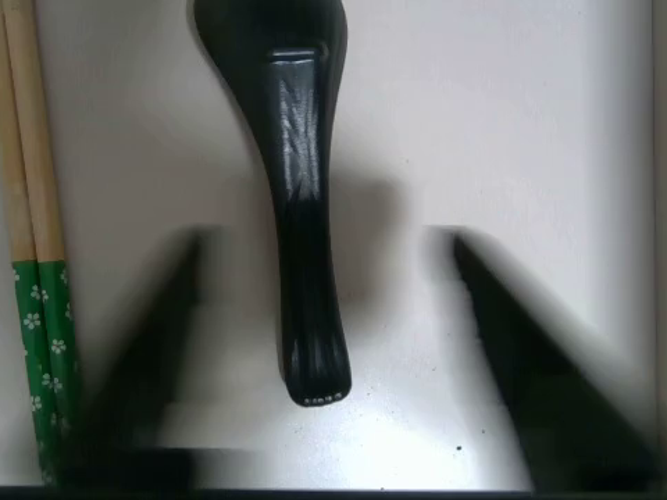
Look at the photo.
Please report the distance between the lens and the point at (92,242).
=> Roughly 138 millimetres from the viewpoint.
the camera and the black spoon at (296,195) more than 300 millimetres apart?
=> no
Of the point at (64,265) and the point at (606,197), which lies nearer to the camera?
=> The point at (64,265) is the nearer one.
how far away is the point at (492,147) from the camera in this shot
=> 165 millimetres.
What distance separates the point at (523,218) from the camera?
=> Estimated at 171 millimetres.
